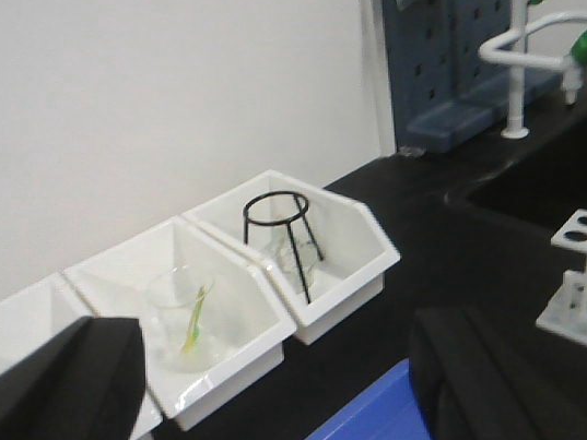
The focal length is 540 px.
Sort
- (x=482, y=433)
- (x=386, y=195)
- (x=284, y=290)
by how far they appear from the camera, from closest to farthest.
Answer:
1. (x=482, y=433)
2. (x=284, y=290)
3. (x=386, y=195)

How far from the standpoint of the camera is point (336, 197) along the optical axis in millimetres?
675

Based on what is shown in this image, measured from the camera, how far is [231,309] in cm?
61.6

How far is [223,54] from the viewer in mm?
742

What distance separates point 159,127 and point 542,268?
20.28 inches

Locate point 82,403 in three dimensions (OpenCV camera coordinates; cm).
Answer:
(-3.6, 3.2, 9.3)

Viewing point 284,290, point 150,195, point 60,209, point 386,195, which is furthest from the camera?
point 386,195

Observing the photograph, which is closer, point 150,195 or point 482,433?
point 482,433

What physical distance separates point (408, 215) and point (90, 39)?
499 millimetres

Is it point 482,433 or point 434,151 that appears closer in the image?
point 482,433

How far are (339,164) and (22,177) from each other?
1.697 feet

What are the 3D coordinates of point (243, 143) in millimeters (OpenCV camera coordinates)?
(-76, -115, 808)

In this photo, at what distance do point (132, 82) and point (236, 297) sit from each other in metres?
0.303

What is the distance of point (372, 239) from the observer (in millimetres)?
646

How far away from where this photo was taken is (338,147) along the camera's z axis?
938mm

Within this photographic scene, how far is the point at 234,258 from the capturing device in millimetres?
588

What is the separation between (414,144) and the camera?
97.2 centimetres

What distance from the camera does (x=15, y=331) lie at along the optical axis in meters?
0.610

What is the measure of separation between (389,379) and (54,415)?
465 mm

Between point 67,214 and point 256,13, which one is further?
point 256,13

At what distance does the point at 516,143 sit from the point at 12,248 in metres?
0.812

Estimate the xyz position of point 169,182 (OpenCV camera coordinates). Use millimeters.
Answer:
(-173, -52, 749)

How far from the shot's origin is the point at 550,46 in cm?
128.8
